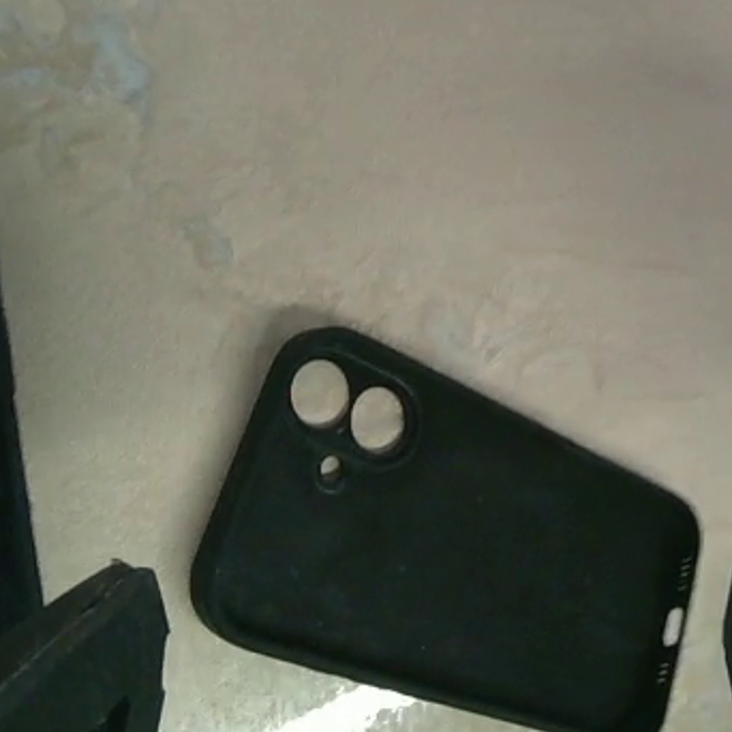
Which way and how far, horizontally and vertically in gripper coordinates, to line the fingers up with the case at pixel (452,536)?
3 mm right, then 76 mm down

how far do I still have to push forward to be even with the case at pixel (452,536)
Roughly 102 mm

